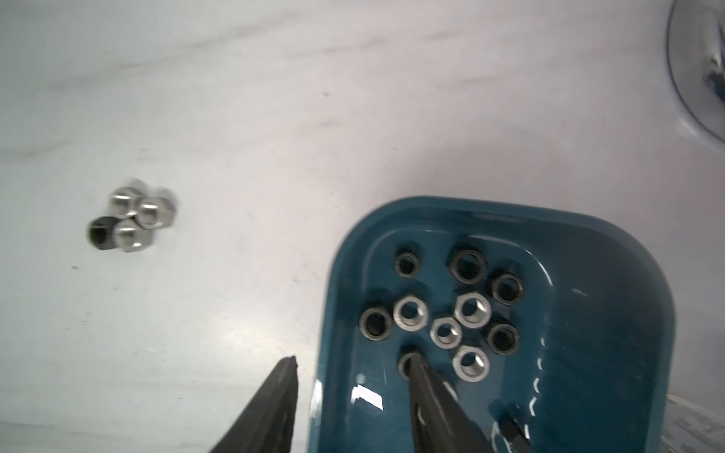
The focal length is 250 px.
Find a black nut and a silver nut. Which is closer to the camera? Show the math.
Black nut: at (102, 225), depth: about 20.1 cm
Silver nut: at (474, 318), depth: about 17.5 cm
Depths: 17.5 < 20.1
Closer to the camera: silver nut
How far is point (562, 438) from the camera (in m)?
0.159
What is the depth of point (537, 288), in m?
0.177
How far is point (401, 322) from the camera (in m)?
0.178
